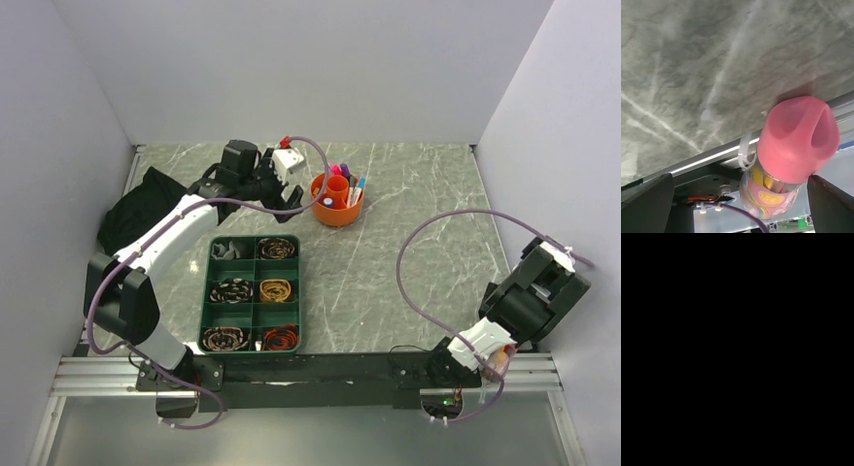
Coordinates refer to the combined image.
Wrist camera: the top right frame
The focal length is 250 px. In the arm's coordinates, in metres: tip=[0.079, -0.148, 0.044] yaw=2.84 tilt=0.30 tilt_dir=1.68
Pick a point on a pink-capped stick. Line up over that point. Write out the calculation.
Pink-capped stick: at (798, 140)
Going straight down, the gripper lands at: (732, 122)
Error right in the image ≈ 0.034 m
Error up in the image ≈ 0.021 m (measured parallel to the ground, though from here the point appears below the landing spot)
Image right, in the arm's axes = (cos(yaw), sin(yaw)) = (cos(2.84), sin(2.84)) = (-0.955, 0.297)
Image up, in the arm's axes = (-sin(yaw), cos(yaw)) = (-0.297, -0.955)
Move = error right × image right + error up × image up = 0.034 × (-0.955, 0.297) + 0.021 × (-0.297, -0.955) = (-0.039, -0.010) m
New position = tip + move = (0.079, -0.148) + (-0.039, -0.010) = (0.040, -0.158) m
Length of the move = √((-0.039)² + (-0.010)²) = 0.040 m
Lined up already (within 0.02 m)? 0.040 ≥ 0.02, so no
